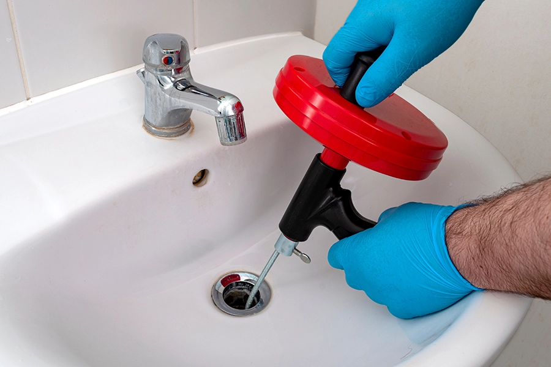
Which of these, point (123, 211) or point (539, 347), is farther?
point (539, 347)

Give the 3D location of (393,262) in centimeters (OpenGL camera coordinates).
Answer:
(11, -8, -46)

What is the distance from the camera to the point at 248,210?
627 mm

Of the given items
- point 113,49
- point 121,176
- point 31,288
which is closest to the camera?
point 31,288

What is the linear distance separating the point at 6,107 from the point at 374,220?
1.50 feet

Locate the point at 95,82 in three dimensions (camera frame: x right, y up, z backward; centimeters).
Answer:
(-22, 12, -56)

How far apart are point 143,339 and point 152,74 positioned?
270 millimetres

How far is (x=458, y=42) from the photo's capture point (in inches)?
30.2

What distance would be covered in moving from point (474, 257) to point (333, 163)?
16 cm

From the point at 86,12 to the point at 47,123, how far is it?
13cm

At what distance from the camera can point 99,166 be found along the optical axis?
48 centimetres

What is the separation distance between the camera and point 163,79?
1.59ft

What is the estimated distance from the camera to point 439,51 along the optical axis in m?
0.43

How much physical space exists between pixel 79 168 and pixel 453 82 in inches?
24.4

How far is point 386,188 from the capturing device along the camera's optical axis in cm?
63

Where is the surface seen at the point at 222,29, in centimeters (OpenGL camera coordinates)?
(-8, 22, -67)

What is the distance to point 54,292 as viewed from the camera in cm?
43

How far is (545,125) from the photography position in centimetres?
75

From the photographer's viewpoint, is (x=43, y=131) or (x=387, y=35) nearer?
(x=387, y=35)

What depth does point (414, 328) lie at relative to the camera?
473mm

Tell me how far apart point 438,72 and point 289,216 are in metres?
0.47

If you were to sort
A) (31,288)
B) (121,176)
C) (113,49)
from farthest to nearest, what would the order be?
(113,49), (121,176), (31,288)
